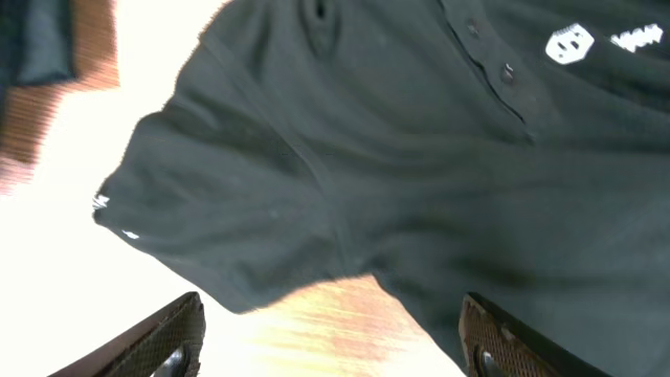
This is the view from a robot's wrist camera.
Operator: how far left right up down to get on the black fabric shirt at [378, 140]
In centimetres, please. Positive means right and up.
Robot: [2.8, 0.2]
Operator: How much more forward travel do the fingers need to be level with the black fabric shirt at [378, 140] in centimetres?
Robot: 14.6
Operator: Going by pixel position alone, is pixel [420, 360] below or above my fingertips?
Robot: below
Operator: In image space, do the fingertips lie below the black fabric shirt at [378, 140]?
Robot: yes
